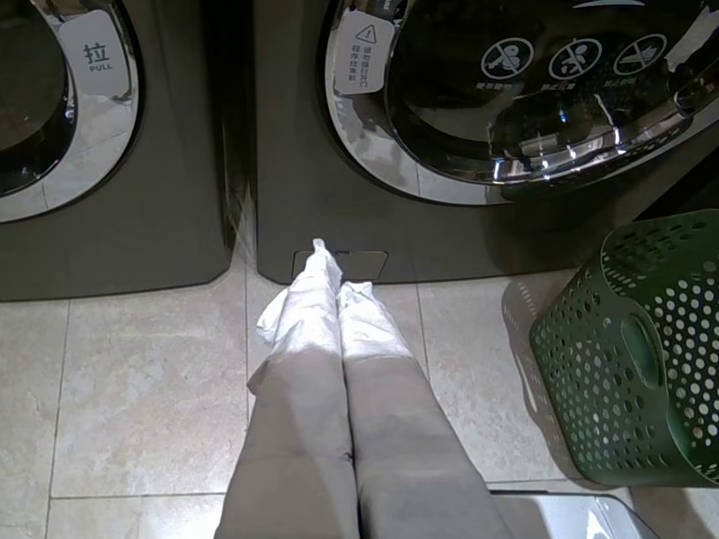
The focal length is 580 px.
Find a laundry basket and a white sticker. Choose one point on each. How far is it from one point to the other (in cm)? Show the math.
Laundry basket: at (694, 376), depth ≈ 99.6 cm
White sticker: at (365, 33), depth ≈ 56.9 cm
Difference across the image ≈ 74.3 cm
Depth difference = 99.6 - 56.9 = 42.7 cm
Total distance = √(difference across the image² + depth difference²) = √(74.3² + 42.7²) = 85.7 cm
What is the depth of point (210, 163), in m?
0.810
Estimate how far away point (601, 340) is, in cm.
84.6
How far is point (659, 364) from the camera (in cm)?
102.0
